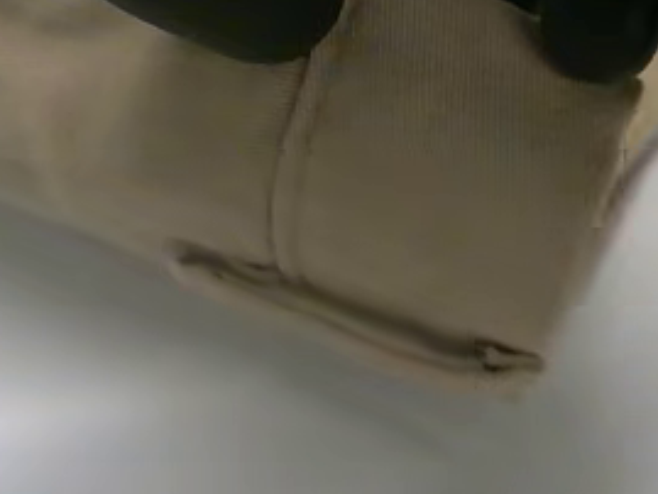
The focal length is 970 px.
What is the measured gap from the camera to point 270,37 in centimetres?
9.6

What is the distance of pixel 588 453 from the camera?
0.20 metres

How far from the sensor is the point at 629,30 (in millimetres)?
115

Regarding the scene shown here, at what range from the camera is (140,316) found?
0.20m

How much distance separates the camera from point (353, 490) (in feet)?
0.61

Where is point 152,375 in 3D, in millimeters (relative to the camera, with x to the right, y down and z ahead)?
(-32, 23, 189)

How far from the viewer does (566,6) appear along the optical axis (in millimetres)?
116

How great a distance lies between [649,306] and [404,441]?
0.266ft

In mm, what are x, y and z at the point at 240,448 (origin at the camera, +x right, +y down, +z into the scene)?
(-15, 36, 185)

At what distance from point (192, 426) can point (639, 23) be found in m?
0.11

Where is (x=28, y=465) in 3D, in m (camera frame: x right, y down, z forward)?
(-0.049, 0.035, 0.174)

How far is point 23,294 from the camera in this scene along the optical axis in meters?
0.19

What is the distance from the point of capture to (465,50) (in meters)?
0.12

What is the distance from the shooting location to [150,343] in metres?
0.19
